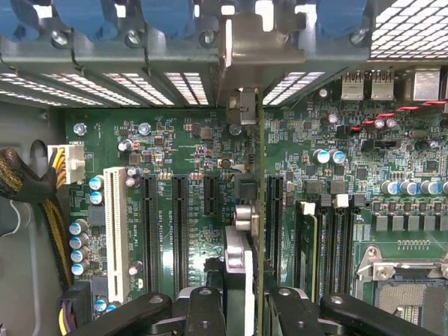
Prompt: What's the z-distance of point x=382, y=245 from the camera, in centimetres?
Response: Somewhere near 19.8 centimetres.

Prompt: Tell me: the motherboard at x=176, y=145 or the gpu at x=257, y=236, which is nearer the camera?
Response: Pretty sure it's the gpu.

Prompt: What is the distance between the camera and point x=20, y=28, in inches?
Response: Point x=20, y=28 sits about 2.9 inches away.

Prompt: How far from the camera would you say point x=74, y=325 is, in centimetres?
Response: The camera is 17.5 centimetres from point x=74, y=325.

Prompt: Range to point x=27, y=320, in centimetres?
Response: Maybe 16.3 centimetres.

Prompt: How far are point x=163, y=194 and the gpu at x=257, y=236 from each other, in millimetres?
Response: ~85 millimetres

